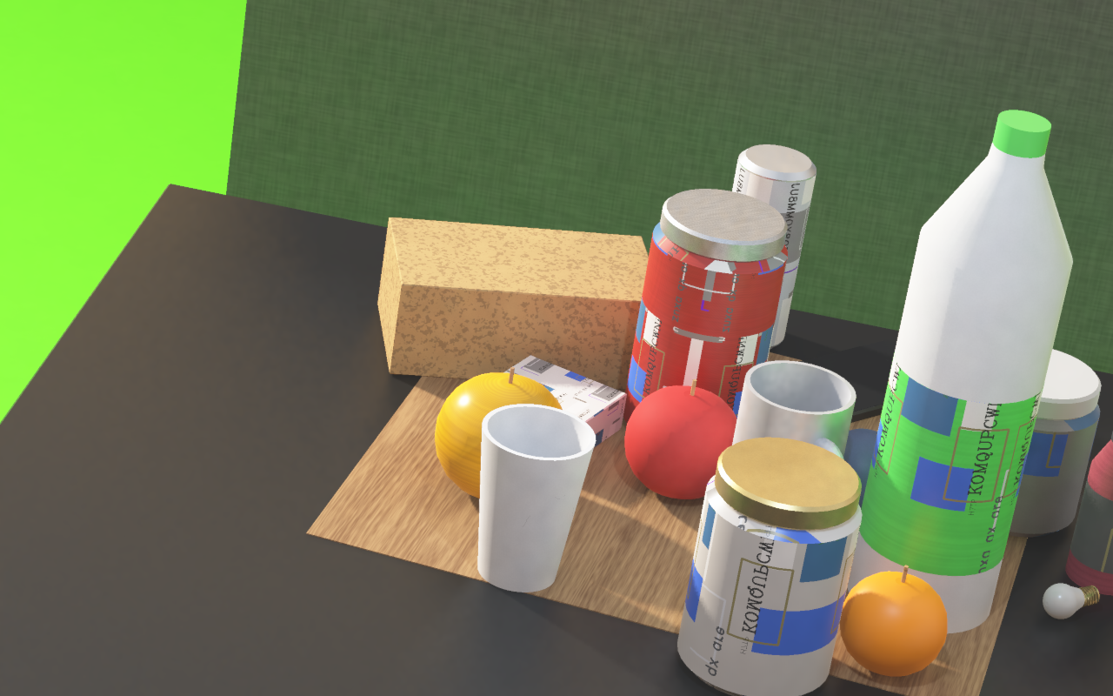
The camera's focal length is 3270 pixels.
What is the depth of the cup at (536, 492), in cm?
189.9
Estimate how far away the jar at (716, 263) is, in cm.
209.7
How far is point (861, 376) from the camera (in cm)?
220.0
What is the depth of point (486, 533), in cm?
189.6
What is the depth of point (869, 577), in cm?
187.6
